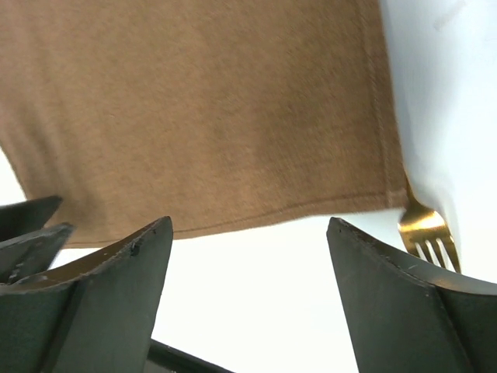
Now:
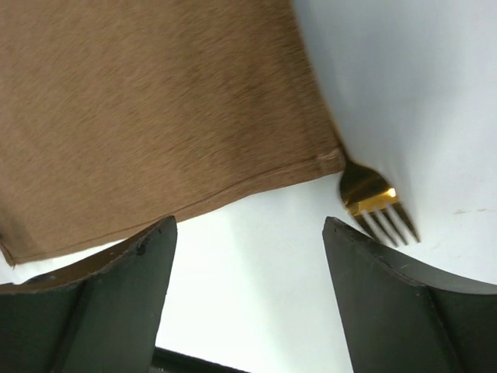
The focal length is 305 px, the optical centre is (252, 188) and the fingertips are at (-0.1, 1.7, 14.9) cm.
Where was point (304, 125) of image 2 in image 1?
[378, 164]
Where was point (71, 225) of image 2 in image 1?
[124, 220]
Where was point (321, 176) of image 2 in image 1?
[386, 211]
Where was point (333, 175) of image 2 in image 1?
[397, 211]
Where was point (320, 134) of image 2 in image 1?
[392, 174]
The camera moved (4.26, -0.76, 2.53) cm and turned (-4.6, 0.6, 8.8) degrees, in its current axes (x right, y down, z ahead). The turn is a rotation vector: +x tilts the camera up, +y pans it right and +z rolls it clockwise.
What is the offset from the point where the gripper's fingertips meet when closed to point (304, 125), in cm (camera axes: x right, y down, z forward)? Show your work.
Same point in image 1: (378, 164)
Lens distortion: small
Without the rotation = (378, 164) rotated by (4.6, -0.6, -8.8) degrees = (369, 120)
Parallax in x = 369 - 304 = 65 px
Pixels from centre = 369 - 252 = 117 px
Depth = (focal length * move right - pixels from centre * move ahead) / parallax = (305 * 4.26 - 117 * 2.53) / 65 = (1299.3 - 296.01) / 65 = 1003.29 / 65 = 15.4 cm
Right of the camera = (x - centre x) * depth / focal length = (304 - 252) * 15.4 / 305 = 2.6 cm
Down from the camera = (y - centre y) * depth / focal length = (125 - 188) * 15.4 / 305 = -3.2 cm
From the fingertips = (right, down, depth) - fingertips = (2.6, -3.2, 15.4) - (-0.1, 1.7, 14.9) = (2.7, -4.9, 0.5) cm
If I closed now, would that point be between the fingertips? no
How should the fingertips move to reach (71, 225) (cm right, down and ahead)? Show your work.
Same point in image 1: (124, 220)
Lens distortion: small
Without the rotation = (124, 220) rotated by (4.6, -0.6, -8.8) degrees = (126, 215)
Parallax in x = 126 - 71 = 55 px
Pixels from centre = 126 - 252 = -126 px
Depth = (focal length * move right - pixels from centre * move ahead) / parallax = (305 * 4.26 - (-126) * 2.53) / 55 = (1299.3 - (-318.78)) / 55 = 1618.08 / 55 = 29.4 cm
Right of the camera ≈ -17.6 cm
Down from the camera ≈ 3.6 cm
From the fingertips = (right, down, depth) - fingertips = (-17.6, 3.6, 29.4) - (-0.1, 1.7, 14.9) = (-17.5, 1.9, 14.5) cm
If I closed now, would that point be between the fingertips? no
